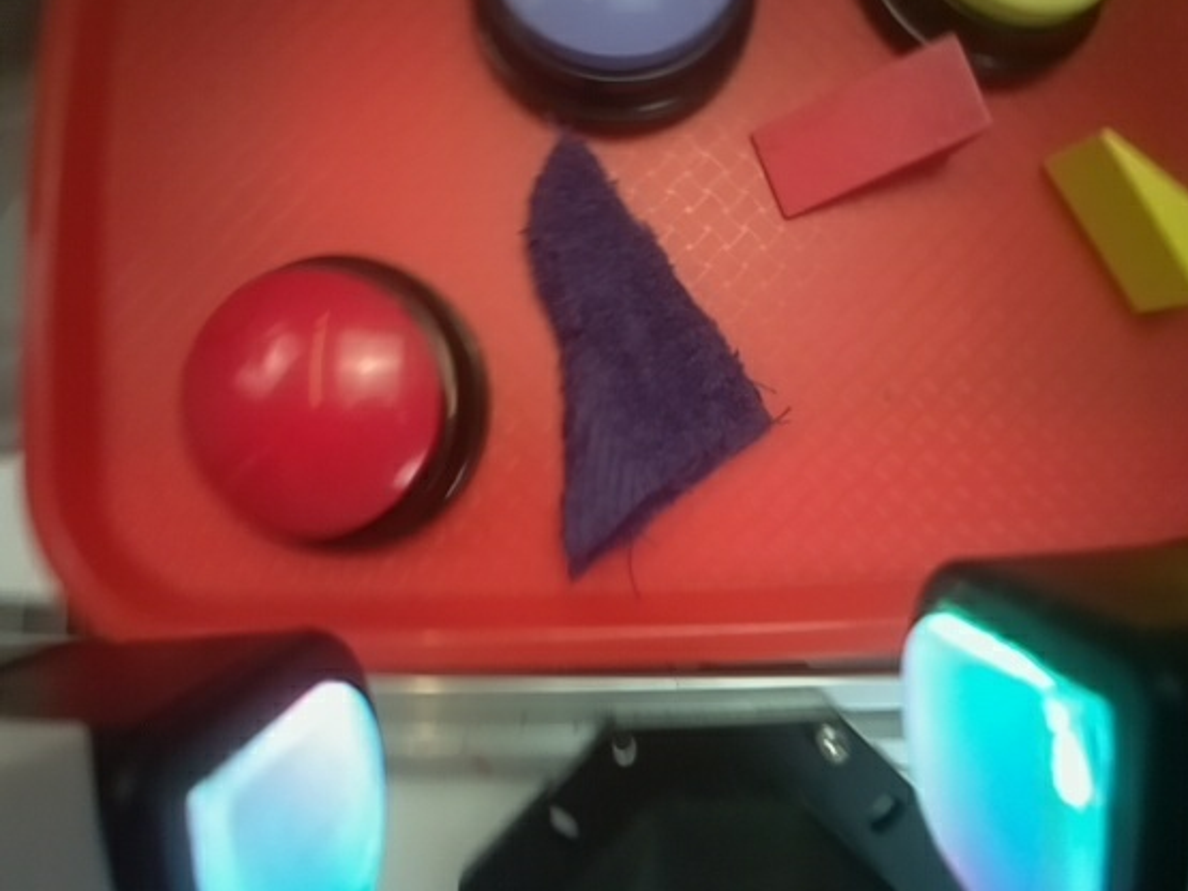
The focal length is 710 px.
The real-world length of the flat pink-red rectangle comes to approximately 2.7 inches.
From the lens, the red button is about 7.1 inches away.
The true width of the flat pink-red rectangle is 1.2 inches.
From where the picture was taken, the yellow wedge block is about 8.1 inches away.
